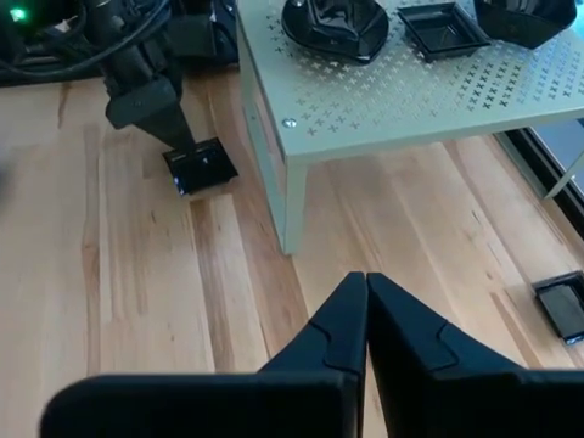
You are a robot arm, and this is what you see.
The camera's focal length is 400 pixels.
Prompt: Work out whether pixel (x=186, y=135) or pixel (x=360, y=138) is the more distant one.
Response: pixel (x=186, y=135)

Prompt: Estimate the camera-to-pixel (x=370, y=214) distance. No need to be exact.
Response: about 17 in

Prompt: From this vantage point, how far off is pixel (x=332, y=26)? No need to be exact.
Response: about 12 in

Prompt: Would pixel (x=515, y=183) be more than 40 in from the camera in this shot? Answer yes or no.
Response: no

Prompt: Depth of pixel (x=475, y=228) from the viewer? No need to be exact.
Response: about 16 in

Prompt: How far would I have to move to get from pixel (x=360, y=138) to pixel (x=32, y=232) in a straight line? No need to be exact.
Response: about 13 in

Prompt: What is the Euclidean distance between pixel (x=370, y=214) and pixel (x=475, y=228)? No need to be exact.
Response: about 5 in

